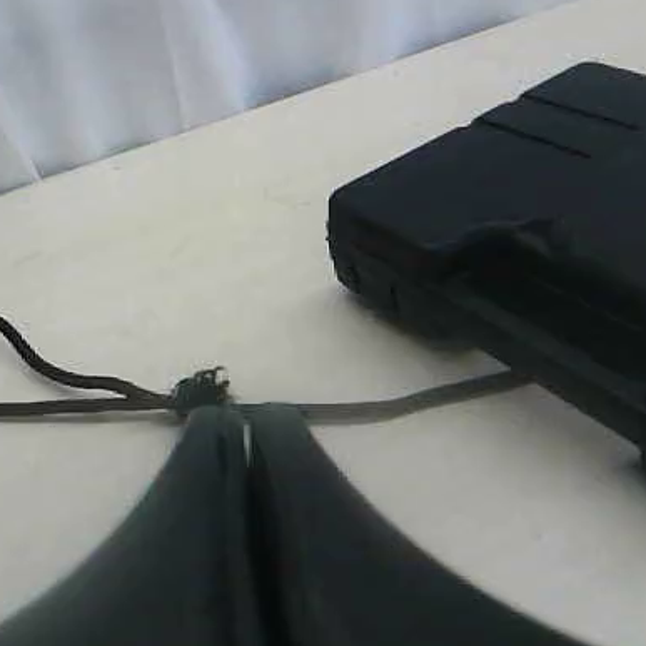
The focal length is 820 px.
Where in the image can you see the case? column 610, row 222
